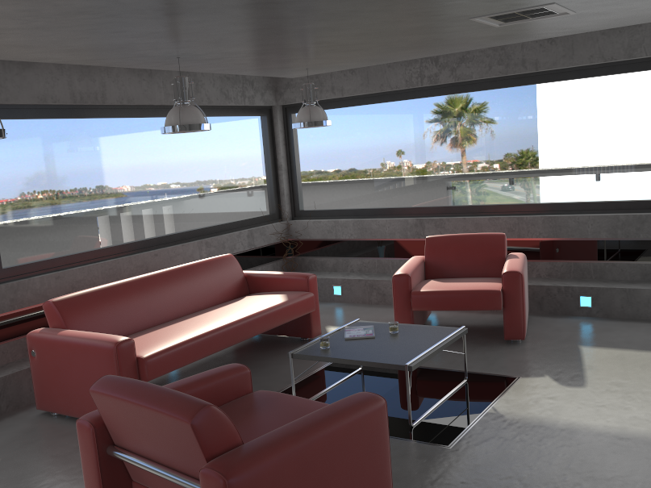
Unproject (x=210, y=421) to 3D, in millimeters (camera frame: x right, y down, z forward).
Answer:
(-464, 719, 2869)

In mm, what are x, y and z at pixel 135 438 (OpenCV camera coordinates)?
(-876, 895, 3246)

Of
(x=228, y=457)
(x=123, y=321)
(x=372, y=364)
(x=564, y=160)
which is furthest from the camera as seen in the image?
(x=564, y=160)

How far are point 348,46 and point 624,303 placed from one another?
3.67 m

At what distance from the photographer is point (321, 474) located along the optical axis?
3085 mm

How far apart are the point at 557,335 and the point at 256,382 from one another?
9.15 feet

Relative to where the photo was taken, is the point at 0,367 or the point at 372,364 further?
the point at 0,367

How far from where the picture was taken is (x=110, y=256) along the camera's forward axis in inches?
275

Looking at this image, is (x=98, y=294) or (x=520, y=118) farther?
(x=520, y=118)

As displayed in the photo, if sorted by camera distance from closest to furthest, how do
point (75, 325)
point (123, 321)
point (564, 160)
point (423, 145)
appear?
point (75, 325) < point (123, 321) < point (564, 160) < point (423, 145)

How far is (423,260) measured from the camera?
7.33m

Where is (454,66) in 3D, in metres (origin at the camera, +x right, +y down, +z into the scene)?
(1.40, -1.93, 7.90)

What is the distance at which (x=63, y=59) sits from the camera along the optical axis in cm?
505

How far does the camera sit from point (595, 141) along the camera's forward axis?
24.4ft

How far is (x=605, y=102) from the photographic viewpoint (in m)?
7.33

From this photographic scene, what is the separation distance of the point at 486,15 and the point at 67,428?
13.5 feet

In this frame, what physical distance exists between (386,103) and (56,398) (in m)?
5.14

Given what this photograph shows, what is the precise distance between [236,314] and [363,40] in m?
2.46

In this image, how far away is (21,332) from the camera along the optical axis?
606 cm

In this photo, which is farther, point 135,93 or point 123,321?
point 135,93

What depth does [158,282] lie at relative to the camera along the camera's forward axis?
6.34 m

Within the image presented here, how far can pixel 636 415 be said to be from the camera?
4647 millimetres

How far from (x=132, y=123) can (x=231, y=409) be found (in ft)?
14.3
